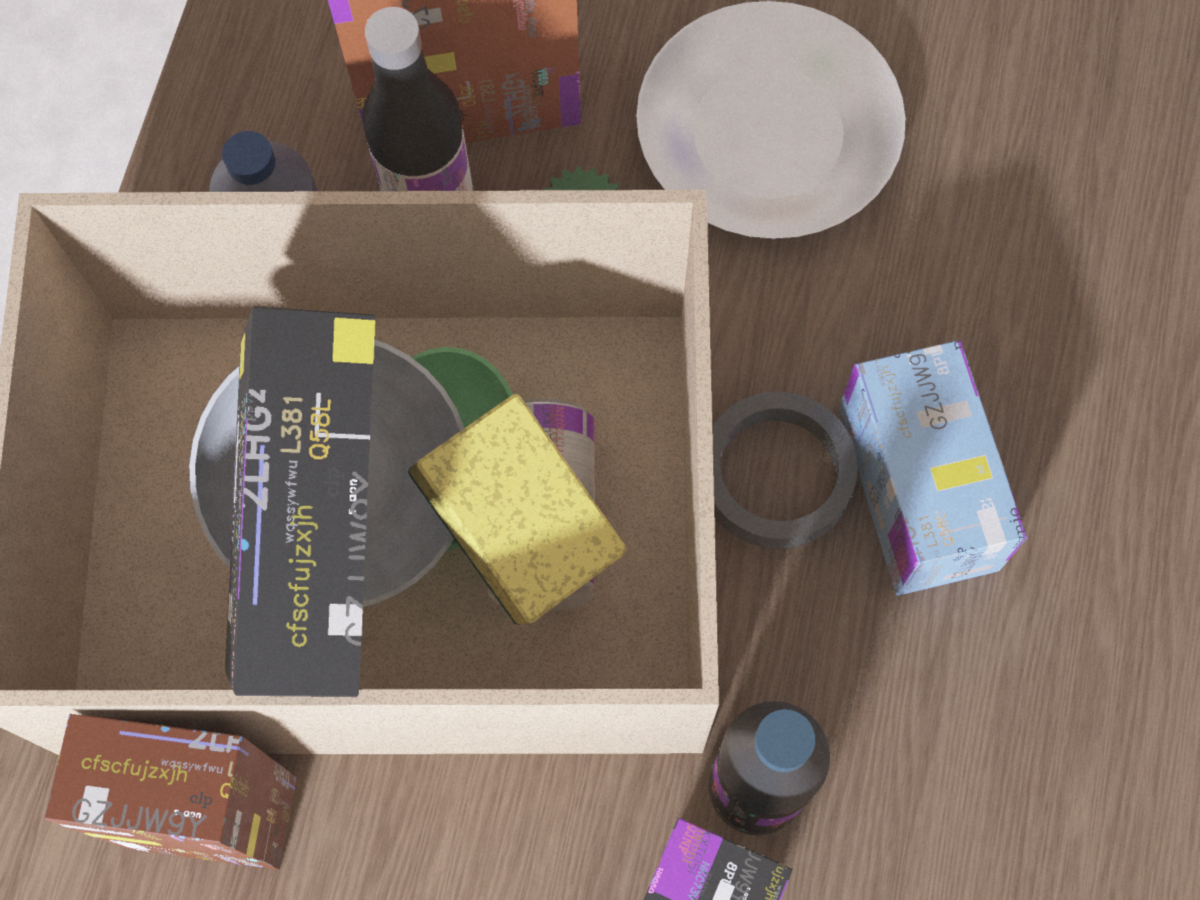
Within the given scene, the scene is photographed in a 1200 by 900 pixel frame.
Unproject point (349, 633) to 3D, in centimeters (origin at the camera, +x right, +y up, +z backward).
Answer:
(-12.6, -9.2, -84.7)

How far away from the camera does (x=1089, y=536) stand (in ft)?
3.554

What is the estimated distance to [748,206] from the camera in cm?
115.1

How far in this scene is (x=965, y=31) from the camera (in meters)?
1.204

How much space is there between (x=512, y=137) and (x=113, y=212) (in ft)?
1.008

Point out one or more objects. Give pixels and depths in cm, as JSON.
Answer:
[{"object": "box", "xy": [930, 468], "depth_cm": 101.5}]

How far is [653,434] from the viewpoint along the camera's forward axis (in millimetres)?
1105

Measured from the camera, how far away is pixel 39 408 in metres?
0.988

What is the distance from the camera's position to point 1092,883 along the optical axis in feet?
3.326

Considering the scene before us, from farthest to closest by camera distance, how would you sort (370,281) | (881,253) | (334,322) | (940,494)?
(881,253) → (370,281) → (940,494) → (334,322)

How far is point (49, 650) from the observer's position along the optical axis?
3.295 ft

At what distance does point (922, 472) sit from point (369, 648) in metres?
0.361

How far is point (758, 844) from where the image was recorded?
1023 millimetres

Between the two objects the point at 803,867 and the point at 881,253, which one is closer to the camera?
the point at 803,867

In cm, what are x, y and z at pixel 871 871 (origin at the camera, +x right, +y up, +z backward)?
(16.4, -25.5, -101.7)

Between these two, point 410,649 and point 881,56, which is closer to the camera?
point 410,649

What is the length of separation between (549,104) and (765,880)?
0.553m

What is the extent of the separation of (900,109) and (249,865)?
657 mm
